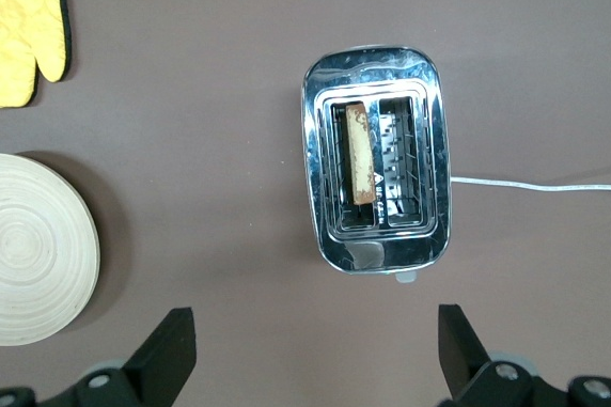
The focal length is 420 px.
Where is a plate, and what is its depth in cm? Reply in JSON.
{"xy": [48, 235], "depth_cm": 63.6}
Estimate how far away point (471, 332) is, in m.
0.126
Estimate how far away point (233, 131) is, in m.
0.637
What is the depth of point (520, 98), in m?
0.614
